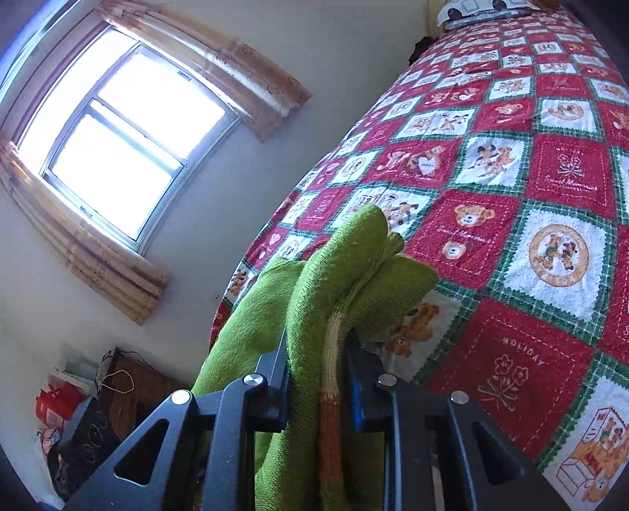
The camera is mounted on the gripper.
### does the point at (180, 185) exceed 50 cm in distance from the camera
yes

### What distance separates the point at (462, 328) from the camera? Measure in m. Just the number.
0.136

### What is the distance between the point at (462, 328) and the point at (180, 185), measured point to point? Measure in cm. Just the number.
133.4

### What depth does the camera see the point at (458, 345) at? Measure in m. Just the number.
0.132

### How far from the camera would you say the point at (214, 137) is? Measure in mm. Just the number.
1075

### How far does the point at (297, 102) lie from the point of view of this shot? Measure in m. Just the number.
1.045

